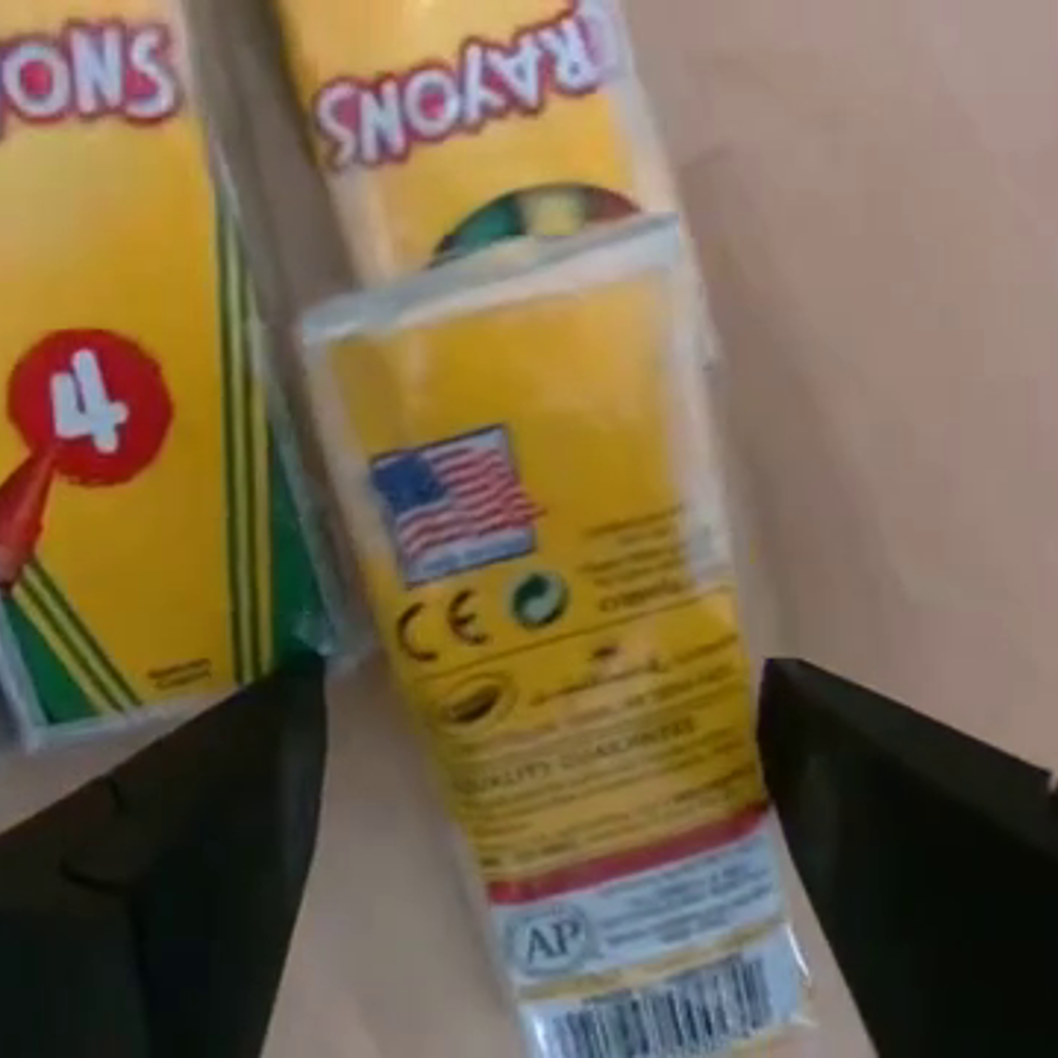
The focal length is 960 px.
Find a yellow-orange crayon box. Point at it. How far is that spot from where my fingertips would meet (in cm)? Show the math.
Where the fingertips would meet: at (541, 696), depth ≈ 10.9 cm
Yellow-orange crayon box: at (474, 101), depth ≈ 8.9 cm
Forward = object depth - fingertip depth = 8.9 - 10.9 = -2.0 cm
Right of the fingertips ≈ -0.8 cm
Down from the fingertips ≈ -5.9 cm
Total distance = √(forward² + right² + down²) = √((-2.0)² + (-0.8)² + (-5.9)²) = 6.3 cm
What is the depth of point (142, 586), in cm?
9.7
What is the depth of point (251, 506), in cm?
9.8
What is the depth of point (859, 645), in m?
0.121
